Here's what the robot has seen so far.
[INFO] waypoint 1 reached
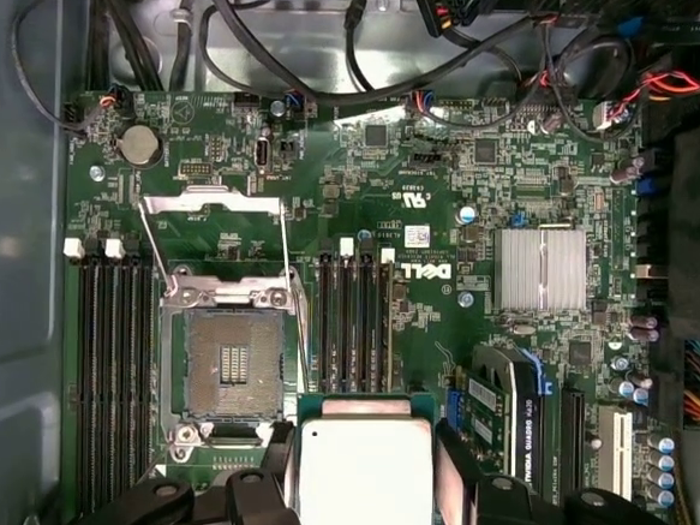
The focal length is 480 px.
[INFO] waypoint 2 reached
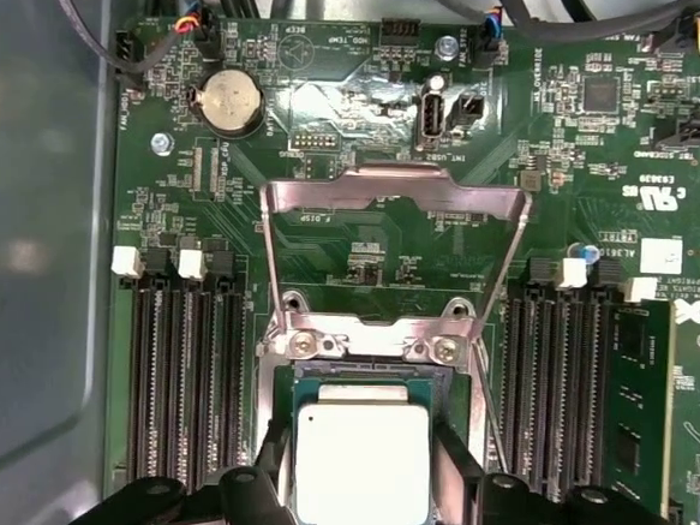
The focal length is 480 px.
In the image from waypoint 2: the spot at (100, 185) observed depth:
6.1 in
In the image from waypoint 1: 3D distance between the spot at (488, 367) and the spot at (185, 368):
5.9 in
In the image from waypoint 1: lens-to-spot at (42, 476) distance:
9.2 in
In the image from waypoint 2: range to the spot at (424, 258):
6.3 in
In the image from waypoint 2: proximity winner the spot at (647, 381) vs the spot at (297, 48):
the spot at (647, 381)
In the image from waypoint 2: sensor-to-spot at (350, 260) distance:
6.3 in
